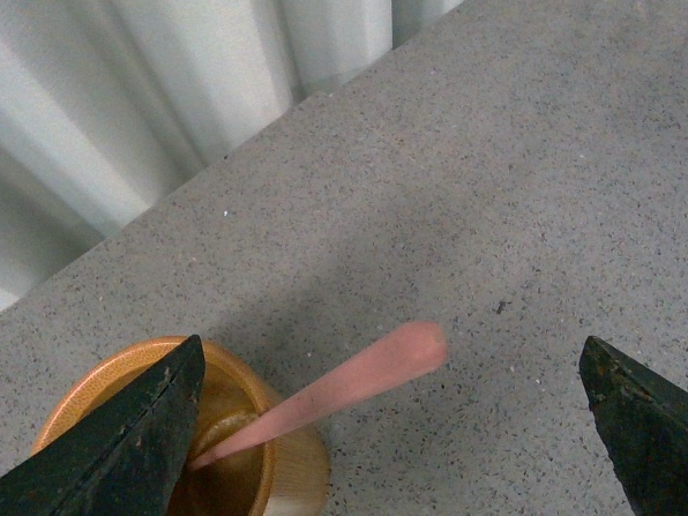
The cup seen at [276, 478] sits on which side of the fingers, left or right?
Left
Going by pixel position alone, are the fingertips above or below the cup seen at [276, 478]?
Above
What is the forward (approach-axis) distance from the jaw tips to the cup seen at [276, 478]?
0.010 meters
